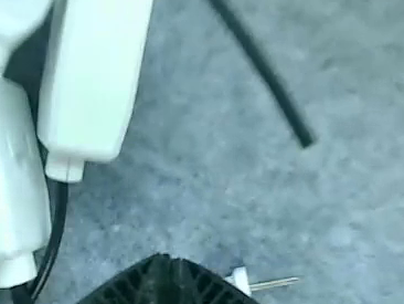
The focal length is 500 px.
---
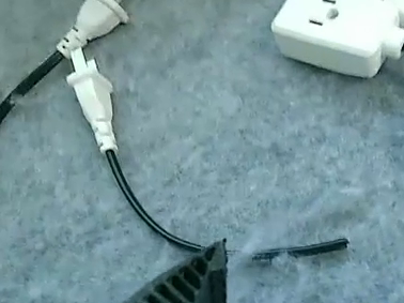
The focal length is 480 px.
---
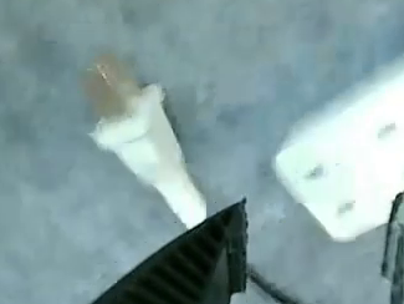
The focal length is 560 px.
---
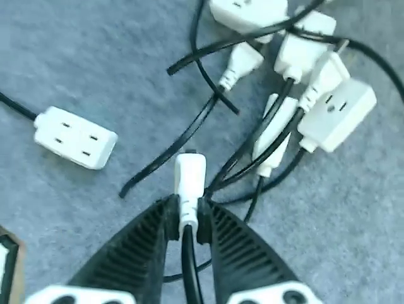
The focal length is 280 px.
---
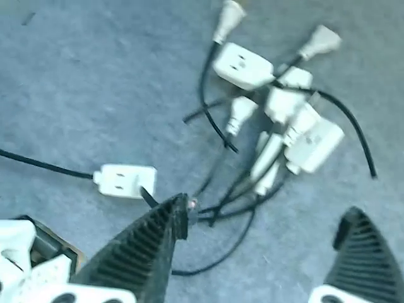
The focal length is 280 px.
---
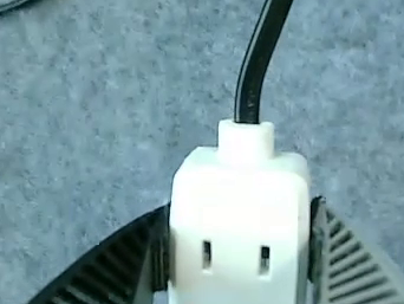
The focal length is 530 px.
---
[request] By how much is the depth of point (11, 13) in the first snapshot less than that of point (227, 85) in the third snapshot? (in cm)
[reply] 3.9 cm.
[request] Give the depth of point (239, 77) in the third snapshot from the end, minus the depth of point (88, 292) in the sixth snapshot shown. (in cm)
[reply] 11.4 cm.
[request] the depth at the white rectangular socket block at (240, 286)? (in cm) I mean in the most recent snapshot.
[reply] 12.9 cm.
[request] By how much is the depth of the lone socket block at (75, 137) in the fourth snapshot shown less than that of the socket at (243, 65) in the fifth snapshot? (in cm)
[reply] 6.7 cm.
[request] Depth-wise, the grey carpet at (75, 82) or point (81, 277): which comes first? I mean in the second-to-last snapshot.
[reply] Point (81, 277).
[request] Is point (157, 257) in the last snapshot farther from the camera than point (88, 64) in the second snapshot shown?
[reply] No.
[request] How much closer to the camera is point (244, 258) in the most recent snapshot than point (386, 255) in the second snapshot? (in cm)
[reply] 5.5 cm.
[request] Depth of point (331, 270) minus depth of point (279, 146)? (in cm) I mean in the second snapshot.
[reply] -3.0 cm.
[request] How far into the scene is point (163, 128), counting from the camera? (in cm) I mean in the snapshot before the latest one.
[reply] 28.8 cm.
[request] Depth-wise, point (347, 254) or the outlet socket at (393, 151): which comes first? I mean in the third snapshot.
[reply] The outlet socket at (393, 151).
